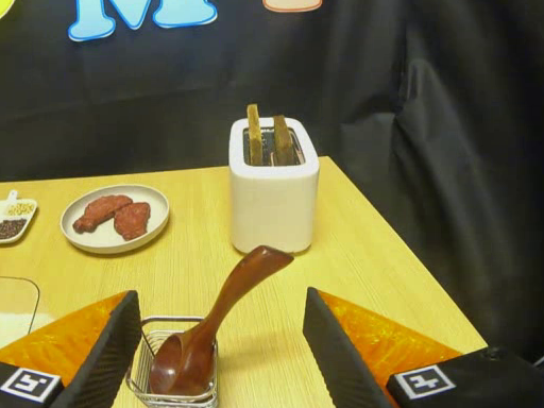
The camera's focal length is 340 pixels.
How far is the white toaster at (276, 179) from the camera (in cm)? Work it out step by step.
Actual size ≈ 11.8 cm
Edge pixels: (230, 179), (318, 179)
Apparent size = 318 − 230 = 88 px
Depth = focal length × actual size ÷ apparent size = 340 × 11.8 ÷ 88 = 45.6 cm
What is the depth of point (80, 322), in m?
0.106
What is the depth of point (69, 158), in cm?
83.7
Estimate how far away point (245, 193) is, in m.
0.454
